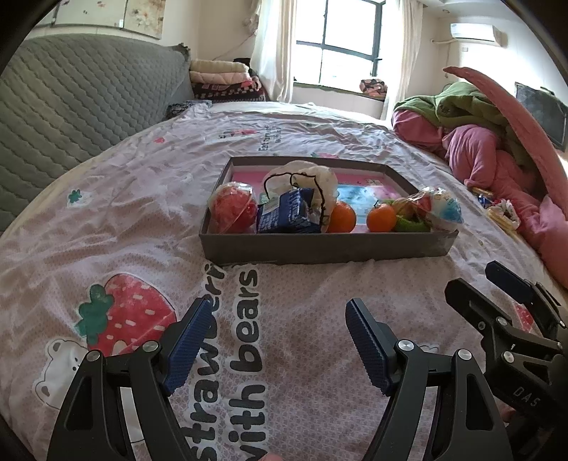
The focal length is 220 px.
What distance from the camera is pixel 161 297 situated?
0.152 metres

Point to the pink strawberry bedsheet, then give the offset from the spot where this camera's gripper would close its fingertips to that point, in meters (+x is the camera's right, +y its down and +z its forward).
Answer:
(124, 212), offset (-0.222, -0.078, 0.121)

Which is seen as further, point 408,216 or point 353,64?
point 353,64

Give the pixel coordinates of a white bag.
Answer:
(312,177)

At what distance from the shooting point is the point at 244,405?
0.366 ft

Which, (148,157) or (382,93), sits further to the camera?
(382,93)

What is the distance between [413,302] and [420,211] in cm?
12.0

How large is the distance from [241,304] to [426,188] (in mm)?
248

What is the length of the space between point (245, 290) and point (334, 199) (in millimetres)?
126

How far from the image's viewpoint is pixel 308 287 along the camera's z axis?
184 millimetres

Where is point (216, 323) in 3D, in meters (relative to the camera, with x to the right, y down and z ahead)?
(-0.048, 0.059, 0.150)

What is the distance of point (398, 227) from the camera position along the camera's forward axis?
0.778 feet

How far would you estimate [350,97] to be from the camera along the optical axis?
236.5cm

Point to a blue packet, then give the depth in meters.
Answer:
(284, 212), 0.207 meters

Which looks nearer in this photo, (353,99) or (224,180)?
(224,180)

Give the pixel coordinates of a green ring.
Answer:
(411,224)

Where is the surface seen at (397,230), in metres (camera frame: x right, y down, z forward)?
(0.142, -0.016, 0.238)

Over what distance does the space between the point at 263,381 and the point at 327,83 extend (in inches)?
147.76

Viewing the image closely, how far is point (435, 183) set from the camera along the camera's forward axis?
0.433 metres

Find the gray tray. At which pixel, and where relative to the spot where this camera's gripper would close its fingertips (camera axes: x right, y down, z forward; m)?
[319,248], offset (0.036, -0.030, 0.071)

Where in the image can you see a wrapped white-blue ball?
[443, 209]

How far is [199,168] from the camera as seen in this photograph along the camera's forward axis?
0.365m

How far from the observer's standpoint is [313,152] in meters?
0.486
